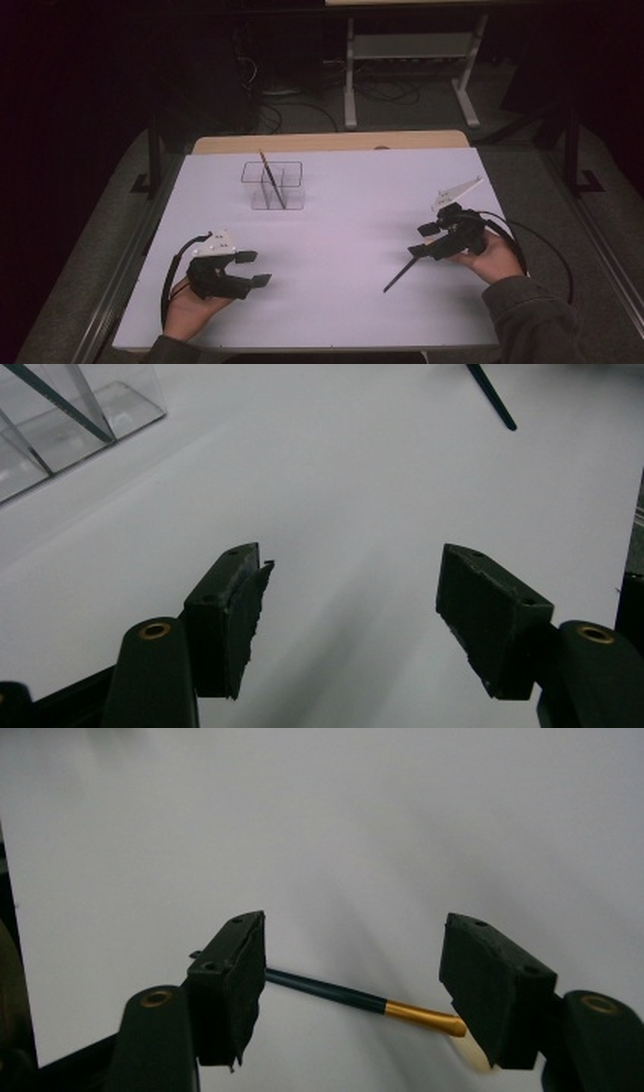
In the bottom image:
Is the brush seen at (x=357, y=998) or is the spot at pixel (x=86, y=852) the farther one from the camera? Reply in plain English.
It's the spot at pixel (x=86, y=852).
What's the range from the camera to the spot at pixel (x=620, y=979) (millimeters)? A rough figure will do. Reply in plain English.
It's about 144 millimetres away.
Report the depth value at the spot at pixel (x=475, y=854). (in millimeters) A rough figure will do. Reply in plain English.
Roughly 178 millimetres from the viewpoint.
